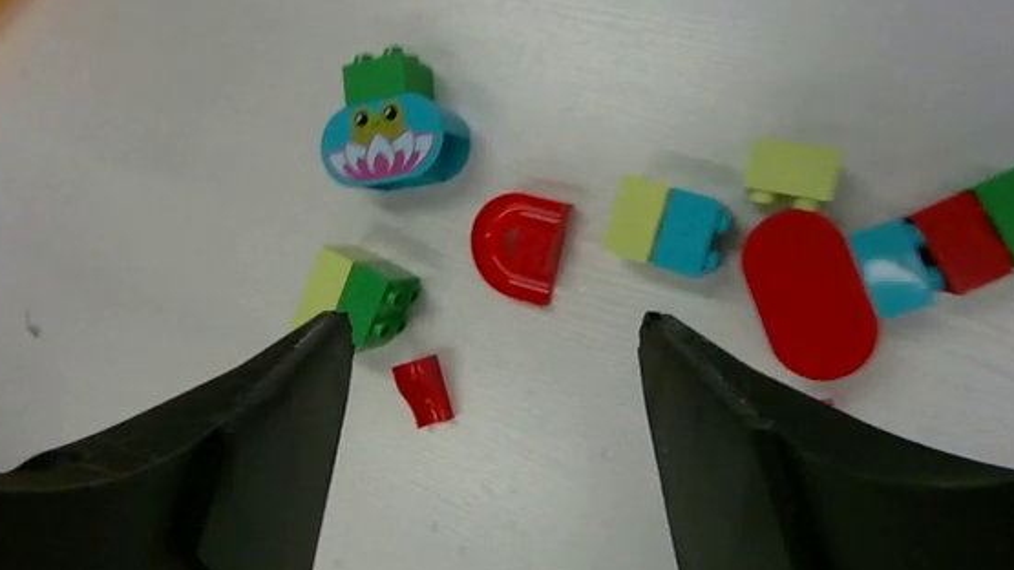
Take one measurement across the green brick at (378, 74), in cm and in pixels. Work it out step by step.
Actual size ~ 4.1 cm
Endpoints: (345, 77), (432, 71)
Size in pixels = sqrt((432 - 345)**2 + (77 - 71)**2) = 87 px
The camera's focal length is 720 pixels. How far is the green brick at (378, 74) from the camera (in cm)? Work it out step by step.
Depth = focal length * actual size / size in pixels = 720 * 4.1 / 87 = 33.9 cm
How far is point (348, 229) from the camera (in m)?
0.365
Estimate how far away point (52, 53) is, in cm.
44.6
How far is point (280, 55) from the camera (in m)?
0.382
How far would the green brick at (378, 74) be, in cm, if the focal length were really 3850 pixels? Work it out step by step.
Depth = focal length * actual size / size in pixels = 3850 * 4.1 / 87 = 181.4 cm
